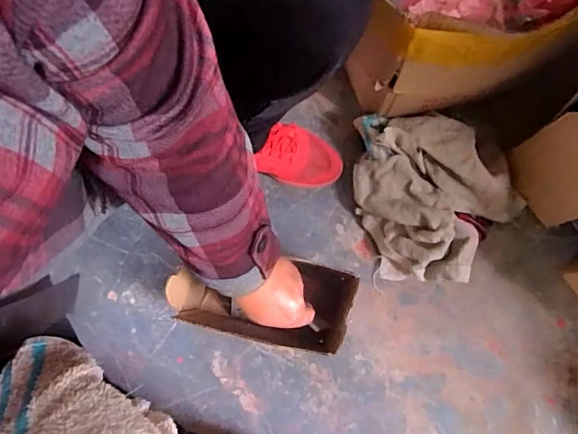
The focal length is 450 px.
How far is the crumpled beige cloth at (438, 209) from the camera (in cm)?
66.2
